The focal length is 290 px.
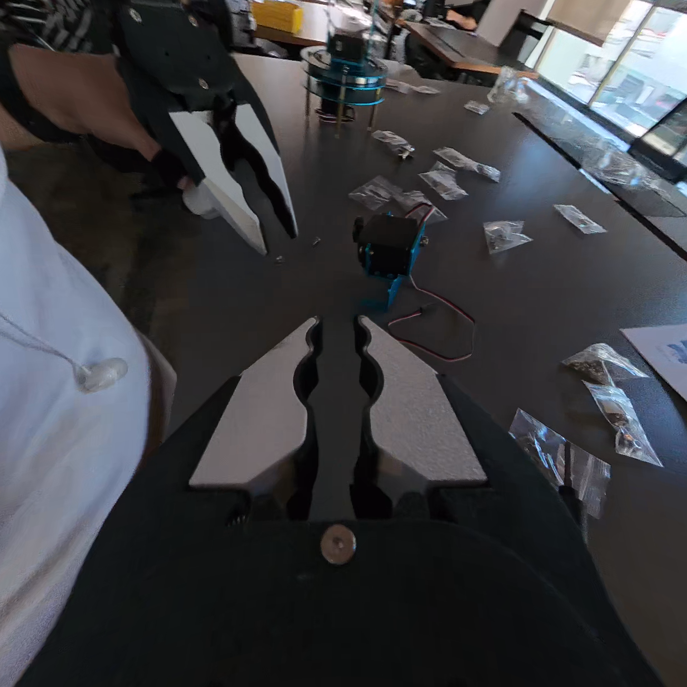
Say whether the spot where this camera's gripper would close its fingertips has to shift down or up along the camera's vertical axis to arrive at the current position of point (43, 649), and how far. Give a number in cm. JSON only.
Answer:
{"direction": "down", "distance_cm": 5.8}

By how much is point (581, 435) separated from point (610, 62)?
5.069 meters

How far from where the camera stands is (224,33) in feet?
7.357

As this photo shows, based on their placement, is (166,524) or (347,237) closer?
(166,524)

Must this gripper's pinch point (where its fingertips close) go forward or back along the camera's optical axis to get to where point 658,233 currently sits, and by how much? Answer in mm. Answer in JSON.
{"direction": "forward", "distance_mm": 256}

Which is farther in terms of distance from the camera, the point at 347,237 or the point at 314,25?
the point at 314,25

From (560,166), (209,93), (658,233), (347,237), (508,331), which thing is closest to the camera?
(209,93)

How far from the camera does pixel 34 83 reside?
207 mm

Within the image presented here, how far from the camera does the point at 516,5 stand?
3504 mm

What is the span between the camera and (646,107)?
2870 millimetres

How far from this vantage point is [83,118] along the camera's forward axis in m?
0.220

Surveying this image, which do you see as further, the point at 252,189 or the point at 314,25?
the point at 314,25

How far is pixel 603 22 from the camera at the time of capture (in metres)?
3.056

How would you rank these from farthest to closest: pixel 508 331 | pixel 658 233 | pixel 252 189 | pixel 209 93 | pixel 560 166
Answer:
1. pixel 560 166
2. pixel 658 233
3. pixel 252 189
4. pixel 508 331
5. pixel 209 93

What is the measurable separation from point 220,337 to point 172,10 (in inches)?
8.46

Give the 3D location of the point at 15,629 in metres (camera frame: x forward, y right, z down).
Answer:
(0.119, -0.135, 0.118)

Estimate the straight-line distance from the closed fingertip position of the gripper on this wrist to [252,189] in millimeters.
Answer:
257

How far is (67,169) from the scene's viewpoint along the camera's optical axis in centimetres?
194.5

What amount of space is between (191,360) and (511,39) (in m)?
3.882

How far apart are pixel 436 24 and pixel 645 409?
4551 mm

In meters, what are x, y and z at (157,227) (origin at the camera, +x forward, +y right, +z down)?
(1.736, -1.118, -0.699)

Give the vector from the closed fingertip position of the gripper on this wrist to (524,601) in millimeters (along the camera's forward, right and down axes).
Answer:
(-110, 29, 52)

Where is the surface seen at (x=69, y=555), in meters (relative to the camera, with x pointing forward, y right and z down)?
(0.136, -0.129, 0.100)

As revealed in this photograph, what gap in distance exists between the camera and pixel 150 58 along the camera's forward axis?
17.7 centimetres

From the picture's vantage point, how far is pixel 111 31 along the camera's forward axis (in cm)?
17.3

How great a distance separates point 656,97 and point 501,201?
4307mm

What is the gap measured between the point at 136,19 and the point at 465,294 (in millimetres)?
302
